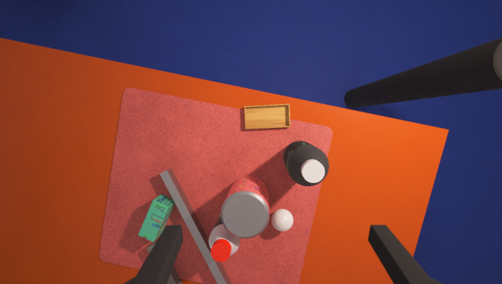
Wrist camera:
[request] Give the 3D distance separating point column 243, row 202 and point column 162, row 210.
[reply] 17.0cm
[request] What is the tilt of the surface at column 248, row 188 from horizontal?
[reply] 90 degrees
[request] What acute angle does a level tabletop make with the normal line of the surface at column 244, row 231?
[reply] 90 degrees
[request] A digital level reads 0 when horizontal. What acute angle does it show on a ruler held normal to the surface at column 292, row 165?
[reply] 33 degrees
